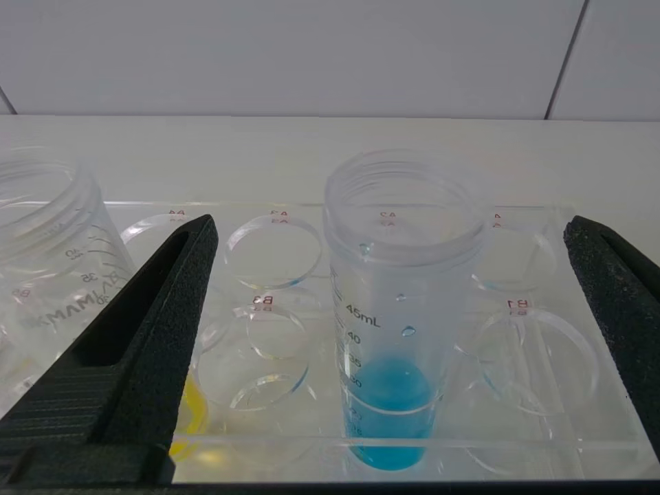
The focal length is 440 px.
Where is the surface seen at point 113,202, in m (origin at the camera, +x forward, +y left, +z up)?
(0.278, 0.131, 0.028)

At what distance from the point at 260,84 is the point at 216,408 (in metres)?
0.225

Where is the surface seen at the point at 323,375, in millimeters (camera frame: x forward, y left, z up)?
(191, 2, -55)

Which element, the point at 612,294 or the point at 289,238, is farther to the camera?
the point at 289,238

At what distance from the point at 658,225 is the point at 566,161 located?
0.070m

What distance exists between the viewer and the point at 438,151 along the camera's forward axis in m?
0.301

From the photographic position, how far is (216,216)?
264 millimetres

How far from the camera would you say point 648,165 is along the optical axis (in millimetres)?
285

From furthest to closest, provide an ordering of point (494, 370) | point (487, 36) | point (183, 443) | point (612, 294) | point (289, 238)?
point (487, 36), point (289, 238), point (494, 370), point (183, 443), point (612, 294)

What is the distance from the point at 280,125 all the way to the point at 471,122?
141 millimetres

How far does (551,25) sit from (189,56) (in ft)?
0.785

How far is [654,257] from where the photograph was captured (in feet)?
0.762

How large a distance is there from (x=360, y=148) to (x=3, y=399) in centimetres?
23.3

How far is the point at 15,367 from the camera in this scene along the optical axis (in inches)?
7.80

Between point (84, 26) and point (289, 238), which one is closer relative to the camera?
point (289, 238)

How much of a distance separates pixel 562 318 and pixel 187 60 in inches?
11.17

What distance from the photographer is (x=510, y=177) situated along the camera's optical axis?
280 mm

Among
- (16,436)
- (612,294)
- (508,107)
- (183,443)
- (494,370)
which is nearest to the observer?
(16,436)

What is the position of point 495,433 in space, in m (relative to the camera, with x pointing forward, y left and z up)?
(0.174, -0.066, -0.075)

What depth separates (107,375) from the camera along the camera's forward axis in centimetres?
7.2

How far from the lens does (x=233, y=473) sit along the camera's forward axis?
165mm

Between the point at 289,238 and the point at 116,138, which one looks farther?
the point at 116,138

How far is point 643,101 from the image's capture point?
1.001 ft
